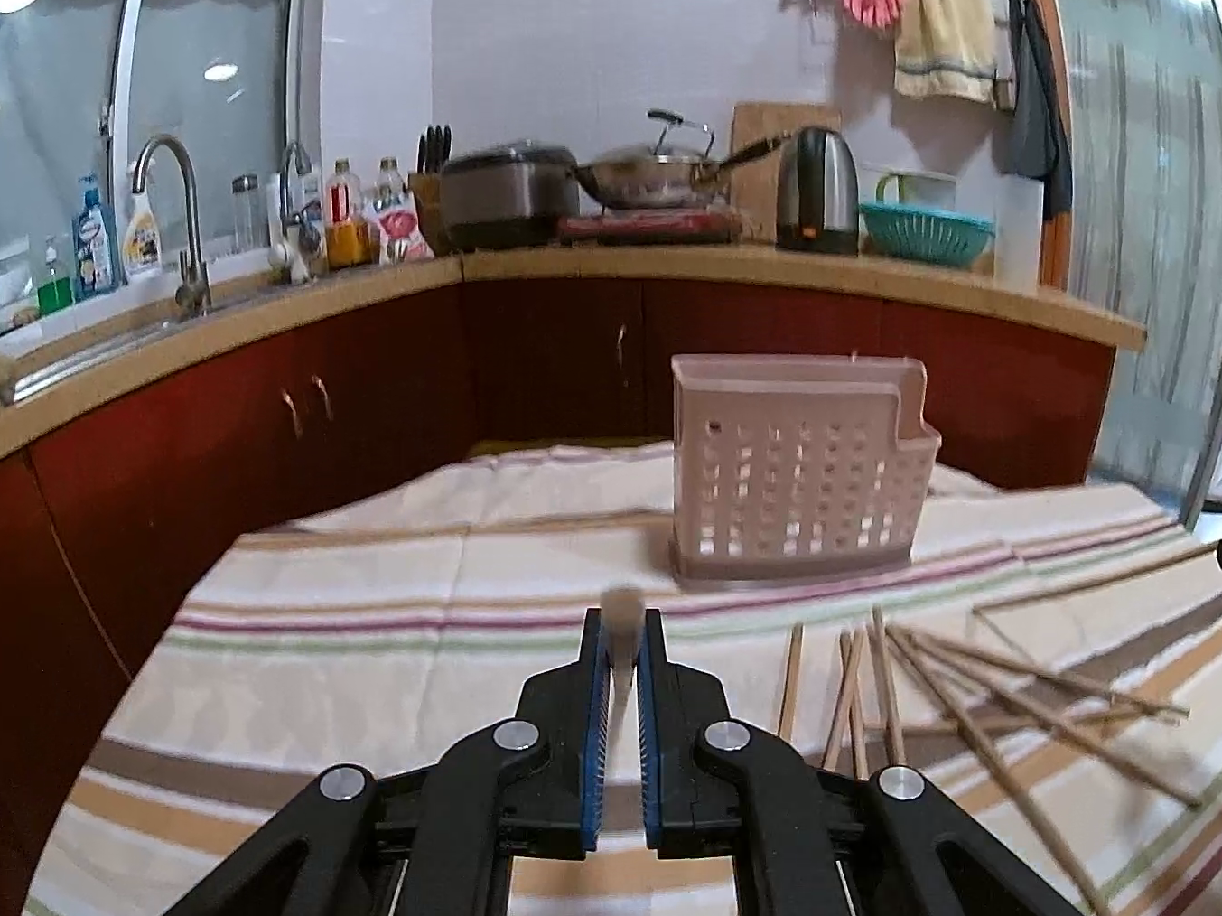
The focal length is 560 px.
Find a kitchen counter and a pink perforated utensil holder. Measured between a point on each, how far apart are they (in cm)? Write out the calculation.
Kitchen counter: pixel (713, 267), depth ~ 74.8 cm
Pink perforated utensil holder: pixel (794, 485), depth ~ 33.9 cm
Difference in the image plane ~ 31.7 cm
Depth difference = 74.8 - 33.9 = 40.9 cm
Distance = sqrt(difference in the image plane**2 + depth difference**2) = sqrt(31.7**2 + 40.9**2) = 51.7 cm
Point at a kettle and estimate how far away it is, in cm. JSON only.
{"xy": [818, 191], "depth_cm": 76.5}
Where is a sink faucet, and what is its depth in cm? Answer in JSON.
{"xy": [193, 229], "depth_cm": 75.7}
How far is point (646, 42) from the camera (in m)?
1.08
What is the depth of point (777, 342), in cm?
76.2
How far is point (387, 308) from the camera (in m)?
0.79
